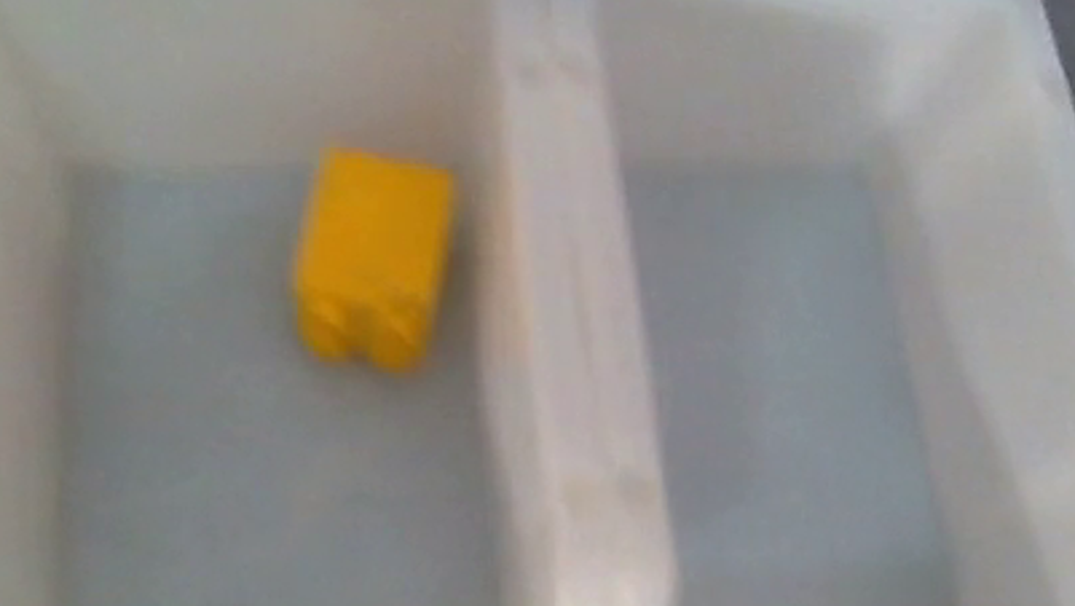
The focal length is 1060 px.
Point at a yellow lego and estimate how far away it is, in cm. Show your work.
Pixel: (379, 213)
Opposite edges: (349, 355), (393, 161)
Size in the image = √((393 − 349)² + (355 − 161)²) = 199 px
Actual size ≈ 4.8 cm
Depth = focal length × actual size / size in the image = 1060 × 4.8 / 199 = 25.6 cm
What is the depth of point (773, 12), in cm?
24.2
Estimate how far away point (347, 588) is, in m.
0.25
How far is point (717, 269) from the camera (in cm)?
29.5
